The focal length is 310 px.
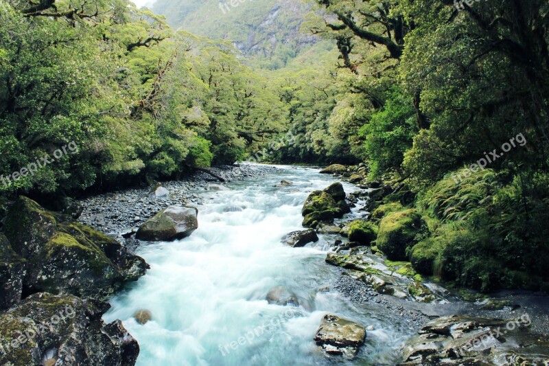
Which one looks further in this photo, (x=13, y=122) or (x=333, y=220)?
(x=333, y=220)

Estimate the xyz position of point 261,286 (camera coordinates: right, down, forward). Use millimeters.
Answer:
(-444, 3441, 10383)

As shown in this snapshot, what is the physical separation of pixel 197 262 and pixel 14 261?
6.27m

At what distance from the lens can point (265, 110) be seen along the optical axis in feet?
139

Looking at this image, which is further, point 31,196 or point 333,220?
point 333,220

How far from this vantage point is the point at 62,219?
10.5m

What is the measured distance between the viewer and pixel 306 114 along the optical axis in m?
49.3

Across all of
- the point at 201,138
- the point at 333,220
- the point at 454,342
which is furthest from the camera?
the point at 201,138

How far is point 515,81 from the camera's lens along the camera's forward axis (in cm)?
761

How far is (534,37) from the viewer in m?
7.30

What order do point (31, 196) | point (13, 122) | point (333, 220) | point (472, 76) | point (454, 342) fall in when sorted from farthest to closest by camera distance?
point (333, 220), point (31, 196), point (13, 122), point (472, 76), point (454, 342)

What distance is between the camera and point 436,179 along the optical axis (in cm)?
974

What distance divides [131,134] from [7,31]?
8.24 meters

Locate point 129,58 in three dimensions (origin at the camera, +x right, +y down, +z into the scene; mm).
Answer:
(-11126, -9521, 23969)

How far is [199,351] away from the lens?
763 centimetres

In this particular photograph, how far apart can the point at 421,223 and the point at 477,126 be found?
4.39 m

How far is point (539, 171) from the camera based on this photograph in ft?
28.2

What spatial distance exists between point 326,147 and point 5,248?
35595 millimetres

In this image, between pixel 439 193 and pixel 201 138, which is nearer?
pixel 439 193

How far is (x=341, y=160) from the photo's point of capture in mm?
44594

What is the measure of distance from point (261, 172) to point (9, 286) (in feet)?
107

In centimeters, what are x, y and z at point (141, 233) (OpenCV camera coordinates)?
(-584, 223, 1376)

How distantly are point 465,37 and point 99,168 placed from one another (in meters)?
16.0
